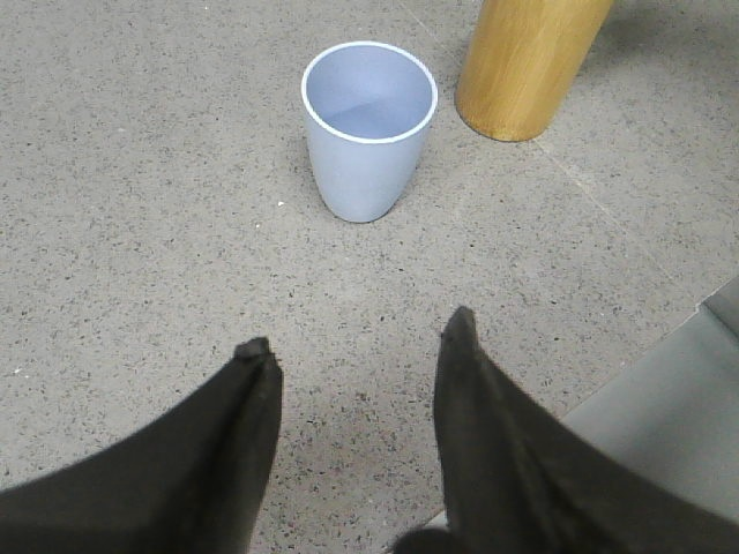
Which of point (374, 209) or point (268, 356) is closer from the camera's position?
point (268, 356)

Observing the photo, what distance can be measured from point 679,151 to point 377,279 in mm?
278

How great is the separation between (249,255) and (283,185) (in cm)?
6.3

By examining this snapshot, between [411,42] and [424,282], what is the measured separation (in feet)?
0.781

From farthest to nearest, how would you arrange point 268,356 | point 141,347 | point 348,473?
point 141,347 > point 348,473 > point 268,356

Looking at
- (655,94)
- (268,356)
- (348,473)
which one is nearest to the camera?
(268,356)

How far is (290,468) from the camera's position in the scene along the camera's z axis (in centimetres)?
32.3

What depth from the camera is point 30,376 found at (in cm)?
33.6

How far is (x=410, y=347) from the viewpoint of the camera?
1.193 ft

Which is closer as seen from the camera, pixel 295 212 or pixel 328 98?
pixel 328 98

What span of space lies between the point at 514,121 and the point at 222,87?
23.4cm

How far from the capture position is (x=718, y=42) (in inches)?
21.15

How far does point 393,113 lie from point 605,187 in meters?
0.184

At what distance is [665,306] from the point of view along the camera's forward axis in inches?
15.50

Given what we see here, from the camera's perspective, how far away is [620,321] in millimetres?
385

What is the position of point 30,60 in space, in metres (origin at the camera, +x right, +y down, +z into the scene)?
(-0.272, -0.153, 0.457)

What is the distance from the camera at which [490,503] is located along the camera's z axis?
0.090 m

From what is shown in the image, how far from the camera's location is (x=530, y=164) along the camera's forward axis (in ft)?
1.463

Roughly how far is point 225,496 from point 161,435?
0.014 meters

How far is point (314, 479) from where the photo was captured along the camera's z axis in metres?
0.321

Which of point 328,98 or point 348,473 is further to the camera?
point 328,98

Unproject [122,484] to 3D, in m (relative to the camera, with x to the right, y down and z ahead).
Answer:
(-0.029, 0.027, 0.067)

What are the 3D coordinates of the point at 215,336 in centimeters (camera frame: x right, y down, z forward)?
(-9.8, 5.4, 35.7)
